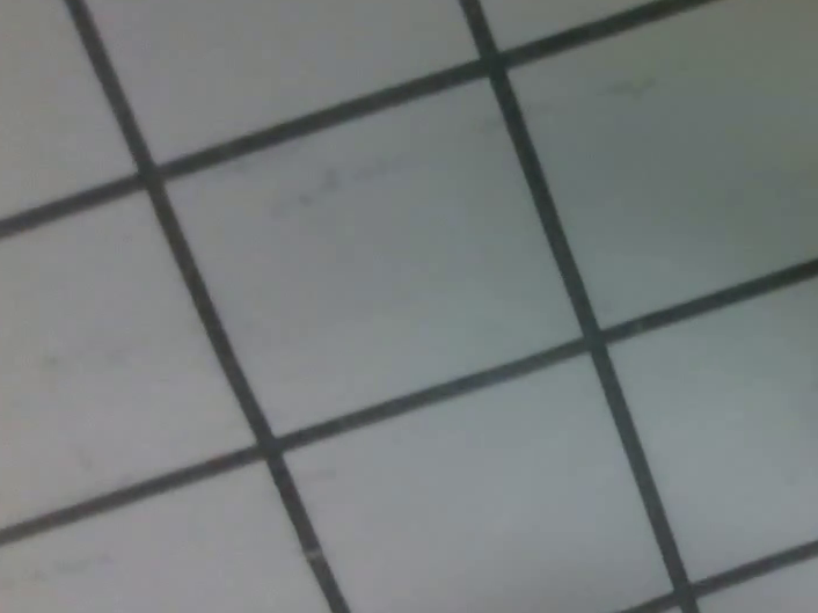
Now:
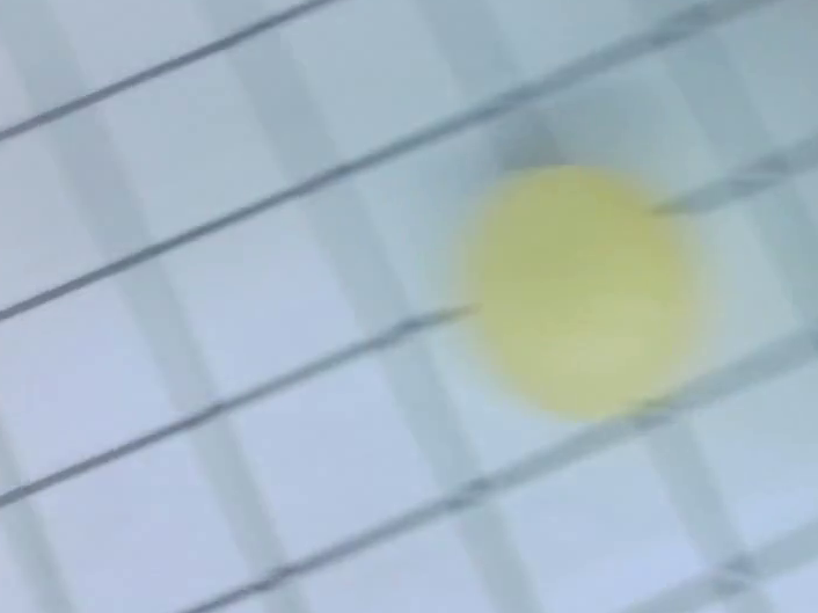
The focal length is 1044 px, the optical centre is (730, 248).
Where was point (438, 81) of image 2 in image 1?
out of view
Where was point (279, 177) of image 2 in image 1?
out of view
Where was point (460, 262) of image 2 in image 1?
out of view
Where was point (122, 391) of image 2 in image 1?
out of view
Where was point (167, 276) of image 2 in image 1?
out of view
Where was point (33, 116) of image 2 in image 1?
out of view
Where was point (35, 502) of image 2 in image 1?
out of view
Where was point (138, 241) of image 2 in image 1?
out of view
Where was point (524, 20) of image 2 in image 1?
out of view
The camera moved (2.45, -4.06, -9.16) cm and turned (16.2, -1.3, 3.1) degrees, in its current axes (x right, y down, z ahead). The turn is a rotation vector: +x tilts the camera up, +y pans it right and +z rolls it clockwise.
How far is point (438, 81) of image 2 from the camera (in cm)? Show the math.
In image 1: out of view, so can't triangulate
Estimated depth ≈ 24.1 cm
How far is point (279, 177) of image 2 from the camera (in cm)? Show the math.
In image 1: out of view, so can't triangulate
Estimated depth ≈ 23.7 cm
